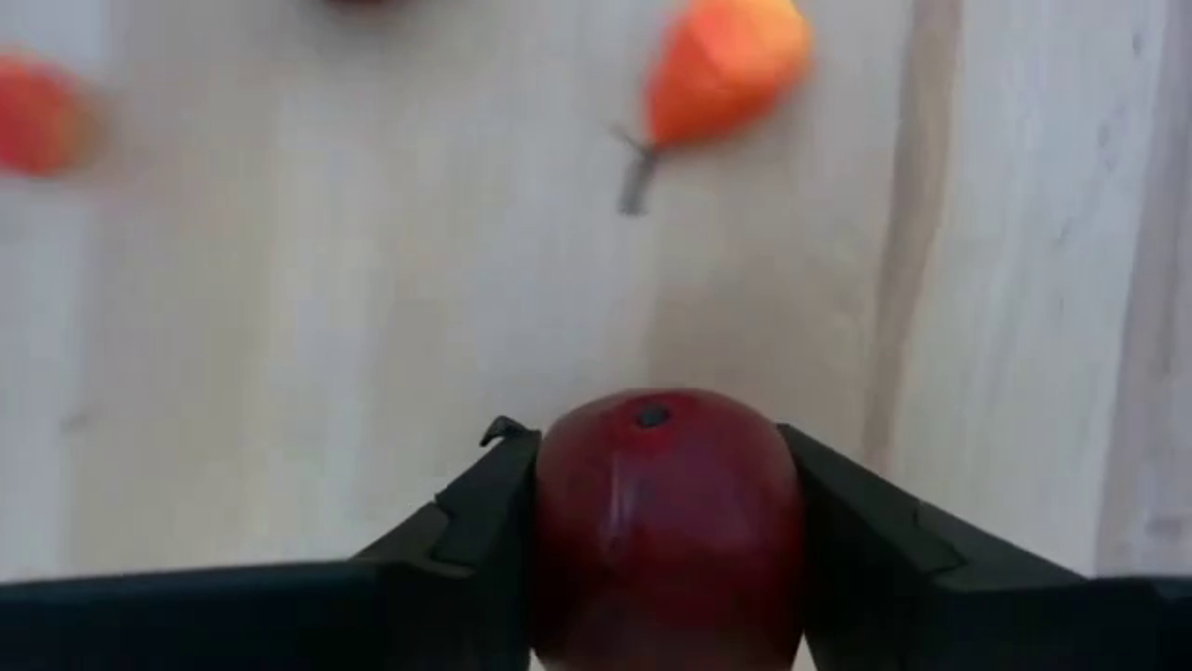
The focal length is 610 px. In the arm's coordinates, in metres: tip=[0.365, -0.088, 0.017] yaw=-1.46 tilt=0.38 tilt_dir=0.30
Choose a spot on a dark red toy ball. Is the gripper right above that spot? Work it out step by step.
Dark red toy ball: at (665, 513)
Going straight down, the gripper lands at: (656, 447)
Offset right in the image ~ 0.002 m
Offset up in the image ~ -0.004 m
Image right, in the arm's axes = (cos(yaw), sin(yaw)) = (cos(-1.46), sin(-1.46)) = (0.111, -0.994)
Image up, in the arm's axes = (-sin(yaw), cos(yaw)) = (0.994, 0.111)
Move = offset right * image right + offset up * image up = 0.002 * (0.111, -0.994) + (-0.004) * (0.994, 0.111) = (-0.004, -0.002) m
Goal = tip + move = (0.365, -0.088) + (-0.004, -0.002) = (0.361, -0.090) m
Distance to move = sqrt((-0.004)**2 + (-0.002)**2) = 0.004 m
Lined up (within 0.02 m)? 0.004 < 0.02, so yes
